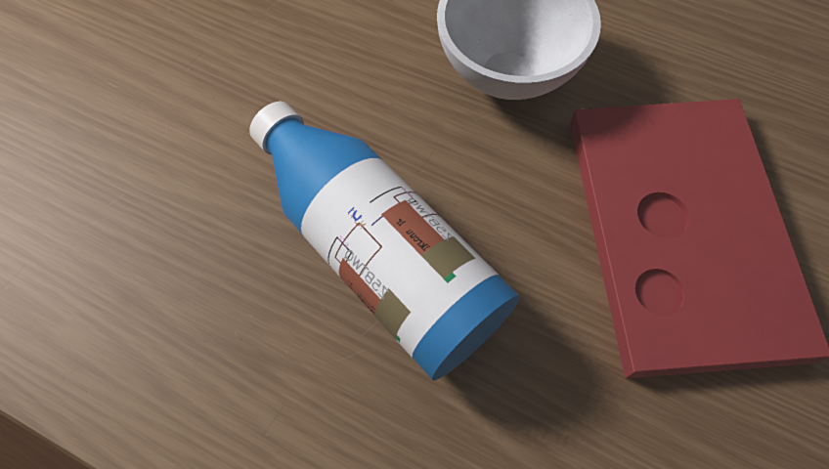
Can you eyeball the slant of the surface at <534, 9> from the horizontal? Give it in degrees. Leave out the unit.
59
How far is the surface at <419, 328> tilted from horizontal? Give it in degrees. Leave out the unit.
47
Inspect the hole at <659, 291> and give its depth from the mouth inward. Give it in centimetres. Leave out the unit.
0.4
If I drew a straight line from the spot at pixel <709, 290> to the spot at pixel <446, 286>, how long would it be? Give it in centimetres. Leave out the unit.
15.6
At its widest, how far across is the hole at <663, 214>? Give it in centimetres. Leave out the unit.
3.0
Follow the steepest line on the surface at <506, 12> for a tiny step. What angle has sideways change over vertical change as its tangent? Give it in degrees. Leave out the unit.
35
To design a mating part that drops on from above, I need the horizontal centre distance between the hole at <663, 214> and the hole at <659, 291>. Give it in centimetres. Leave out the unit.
4.9
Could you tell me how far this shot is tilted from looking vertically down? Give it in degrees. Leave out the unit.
25
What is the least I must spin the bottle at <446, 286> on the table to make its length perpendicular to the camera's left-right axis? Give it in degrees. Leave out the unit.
41
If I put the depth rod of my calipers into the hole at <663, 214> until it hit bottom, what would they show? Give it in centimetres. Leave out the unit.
0.5
